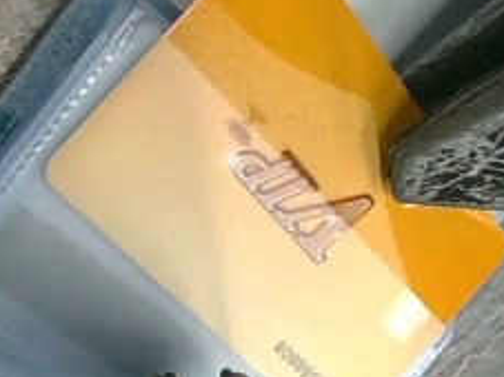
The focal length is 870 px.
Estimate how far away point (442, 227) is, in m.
0.17
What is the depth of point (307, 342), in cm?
16.3
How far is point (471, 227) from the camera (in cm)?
17.1
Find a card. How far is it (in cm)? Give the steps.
Pixel: (229, 162)
Edges: (189, 308), (399, 82)
Apparent span = sqrt((399 - 189)^2 + (308 - 82)^2) = 309 px
Actual span: about 5.4 cm
Depth = focal length * actual span / apparent span = 870 * 5.4 / 309 = 15.2 cm
